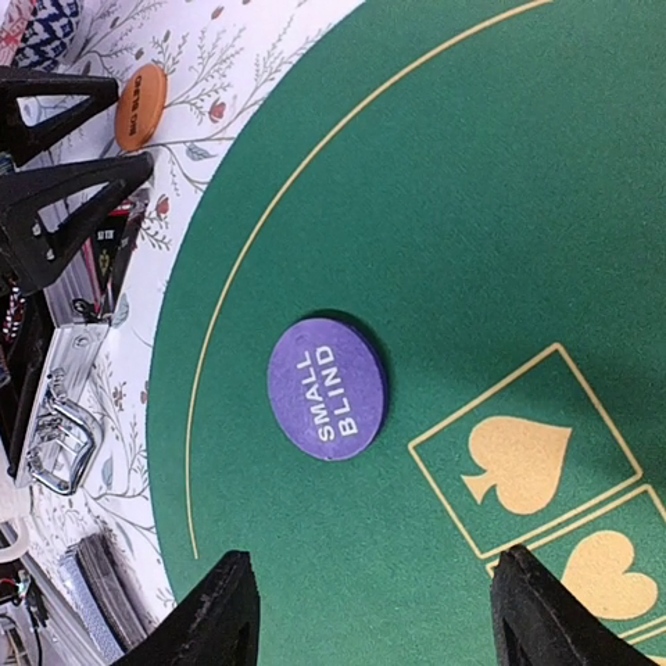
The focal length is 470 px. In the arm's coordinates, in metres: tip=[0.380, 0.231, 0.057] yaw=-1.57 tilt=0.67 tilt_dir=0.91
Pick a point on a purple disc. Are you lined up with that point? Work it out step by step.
Purple disc: pixel (328, 391)
Spot straight below the gripper: (456, 498)
Gap right in the picture ≈ -0.042 m
Gap up in the picture ≈ 0.030 m
Picture right, in the arm's axes = (cos(yaw), sin(yaw)) = (cos(-1.57), sin(-1.57)) = (0.001, -1.000)
Picture up, in the arm's axes = (-sin(yaw), cos(yaw)) = (1.000, 0.001)
Move = gap right × picture right + gap up × picture up = -0.042 × (0.001, -1.000) + 0.030 × (1.000, 0.001) = (0.030, 0.042) m
New position = tip + move = (0.380, 0.231) + (0.030, 0.042) = (0.410, 0.273) m
Length of the move = √(0.030² + 0.042²) = 0.052 m
Lined up (within 0.02 m)? 0.052 ≥ 0.02, so no
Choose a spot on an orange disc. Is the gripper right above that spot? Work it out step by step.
Orange disc: pixel (142, 100)
Spot straight below the gripper: (456, 498)
Gap right in the picture ≈ -0.165 m
Gap up in the picture ≈ 0.169 m
Picture right, in the arm's axes = (cos(yaw), sin(yaw)) = (cos(-1.57), sin(-1.57)) = (0.001, -1.000)
Picture up, in the arm's axes = (-sin(yaw), cos(yaw)) = (1.000, 0.001)
Move = gap right × picture right + gap up × picture up = -0.165 × (0.001, -1.000) + 0.169 × (1.000, 0.001) = (0.169, 0.165) m
New position = tip + move = (0.380, 0.231) + (0.169, 0.165) = (0.549, 0.396) m
Length of the move = √(0.169² + 0.165²) = 0.236 m
Lined up (within 0.02 m)? 0.236 ≥ 0.02, so no
